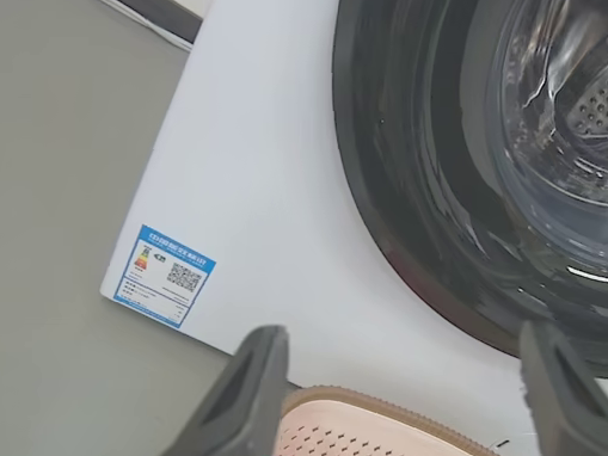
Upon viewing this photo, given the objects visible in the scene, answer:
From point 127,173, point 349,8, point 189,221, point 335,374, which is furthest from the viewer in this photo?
point 127,173

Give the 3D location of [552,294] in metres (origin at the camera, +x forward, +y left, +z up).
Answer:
(0.442, -0.198, -0.053)

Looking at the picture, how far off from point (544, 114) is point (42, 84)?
63.3 centimetres

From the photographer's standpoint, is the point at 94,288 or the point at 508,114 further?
the point at 94,288

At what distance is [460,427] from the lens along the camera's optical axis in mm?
586

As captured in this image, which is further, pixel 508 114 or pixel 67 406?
pixel 67 406

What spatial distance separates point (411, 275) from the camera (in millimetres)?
452

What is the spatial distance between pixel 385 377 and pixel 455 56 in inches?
12.87

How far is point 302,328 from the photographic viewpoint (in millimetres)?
549

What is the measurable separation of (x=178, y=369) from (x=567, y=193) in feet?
1.330

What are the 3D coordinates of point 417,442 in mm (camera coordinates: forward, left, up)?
(510, -101, -193)

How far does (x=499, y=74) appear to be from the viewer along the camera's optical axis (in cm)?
38.5

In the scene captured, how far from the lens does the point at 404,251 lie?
43.9cm

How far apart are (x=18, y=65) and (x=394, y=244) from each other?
0.595m

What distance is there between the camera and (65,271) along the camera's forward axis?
0.629 m

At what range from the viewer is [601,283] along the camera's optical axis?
1.443 ft

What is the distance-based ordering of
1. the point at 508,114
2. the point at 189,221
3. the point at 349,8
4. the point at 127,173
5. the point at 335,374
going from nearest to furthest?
the point at 349,8, the point at 508,114, the point at 189,221, the point at 335,374, the point at 127,173

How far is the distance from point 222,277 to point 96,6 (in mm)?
617

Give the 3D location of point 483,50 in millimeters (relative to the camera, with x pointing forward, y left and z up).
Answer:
(367, -115, 115)

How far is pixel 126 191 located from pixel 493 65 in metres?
0.486

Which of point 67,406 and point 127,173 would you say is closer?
point 67,406

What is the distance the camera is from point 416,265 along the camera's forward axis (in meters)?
0.444

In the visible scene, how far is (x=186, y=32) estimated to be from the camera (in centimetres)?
100.2
